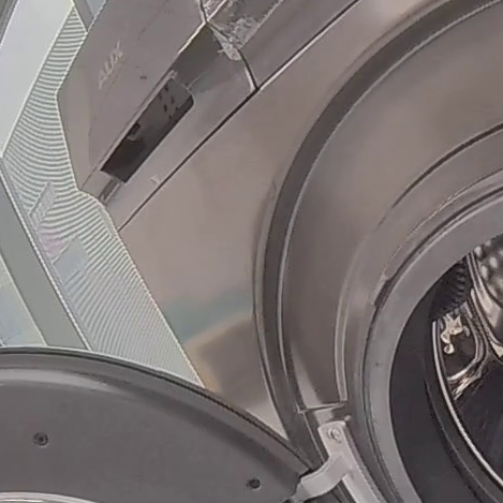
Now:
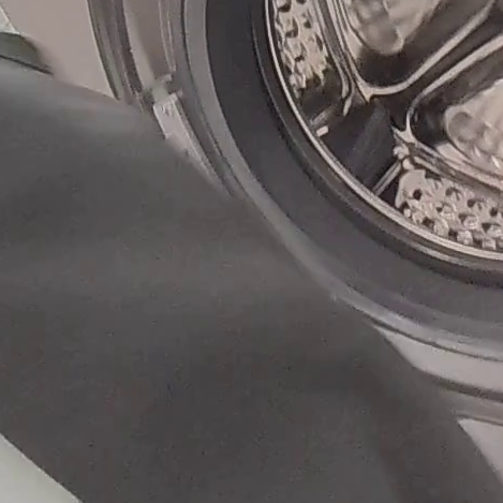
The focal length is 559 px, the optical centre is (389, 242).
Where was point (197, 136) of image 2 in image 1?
[368, 468]
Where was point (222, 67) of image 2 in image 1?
[398, 406]
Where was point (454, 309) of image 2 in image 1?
out of view
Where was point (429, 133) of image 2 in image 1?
out of view
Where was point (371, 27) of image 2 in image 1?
out of view
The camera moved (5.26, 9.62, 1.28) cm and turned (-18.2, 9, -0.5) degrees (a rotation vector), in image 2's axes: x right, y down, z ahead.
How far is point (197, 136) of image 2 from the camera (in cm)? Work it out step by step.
In image 1: (368, 468)
Lens distortion: too large to triangulate
Estimated depth ≈ 34.9 cm
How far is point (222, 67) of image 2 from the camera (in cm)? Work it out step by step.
In image 1: (398, 406)
Lens distortion: too large to triangulate
Estimated depth ≈ 31.5 cm
